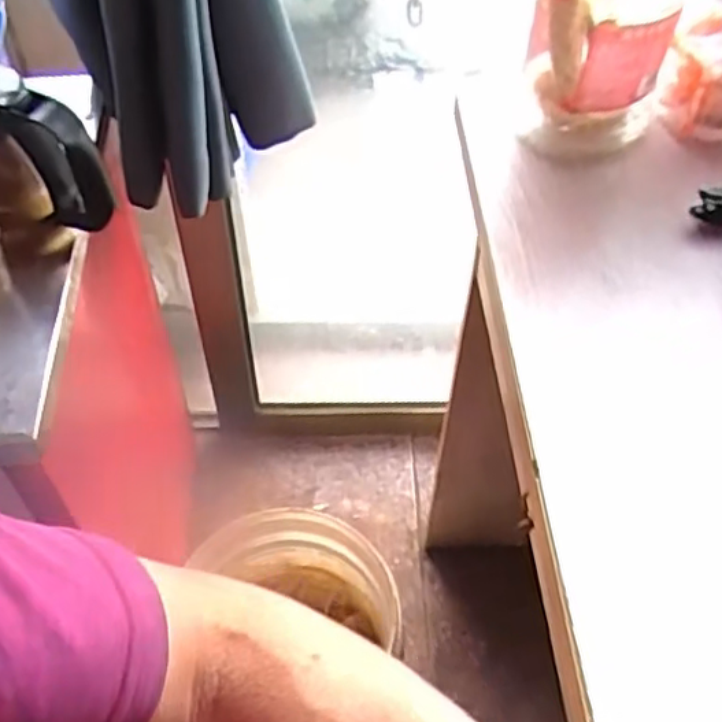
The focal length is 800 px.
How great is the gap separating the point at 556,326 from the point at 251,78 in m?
0.369

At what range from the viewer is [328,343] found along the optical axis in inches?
54.57

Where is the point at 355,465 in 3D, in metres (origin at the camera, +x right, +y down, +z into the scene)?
(-0.009, 0.170, 1.322)

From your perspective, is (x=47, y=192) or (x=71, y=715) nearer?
(x=71, y=715)

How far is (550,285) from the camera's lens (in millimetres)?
519

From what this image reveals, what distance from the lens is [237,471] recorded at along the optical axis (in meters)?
1.402

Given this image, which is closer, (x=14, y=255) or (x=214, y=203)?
(x=14, y=255)

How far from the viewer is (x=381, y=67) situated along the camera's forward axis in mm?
1960

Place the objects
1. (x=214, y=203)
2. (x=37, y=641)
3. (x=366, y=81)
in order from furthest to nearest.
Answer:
(x=366, y=81) > (x=214, y=203) > (x=37, y=641)

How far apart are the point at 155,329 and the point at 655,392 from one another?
989mm

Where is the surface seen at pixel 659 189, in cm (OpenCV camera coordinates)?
(22.1, -12.7, 59.3)

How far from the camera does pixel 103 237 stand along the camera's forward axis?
1.203 meters

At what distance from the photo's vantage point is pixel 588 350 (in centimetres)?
49.0

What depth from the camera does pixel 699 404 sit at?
0.468m

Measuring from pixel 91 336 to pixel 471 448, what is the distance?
728 mm

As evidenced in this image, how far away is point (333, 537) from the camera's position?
1015mm

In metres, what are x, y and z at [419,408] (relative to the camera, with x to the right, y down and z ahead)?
(0.098, 0.079, 1.344)

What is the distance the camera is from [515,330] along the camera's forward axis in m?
0.486

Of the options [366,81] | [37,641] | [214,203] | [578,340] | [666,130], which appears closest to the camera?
[37,641]

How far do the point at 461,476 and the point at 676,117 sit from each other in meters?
0.535

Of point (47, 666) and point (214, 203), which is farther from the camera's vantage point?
point (214, 203)

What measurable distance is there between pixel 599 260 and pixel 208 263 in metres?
0.517

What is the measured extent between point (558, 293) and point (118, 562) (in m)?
0.326
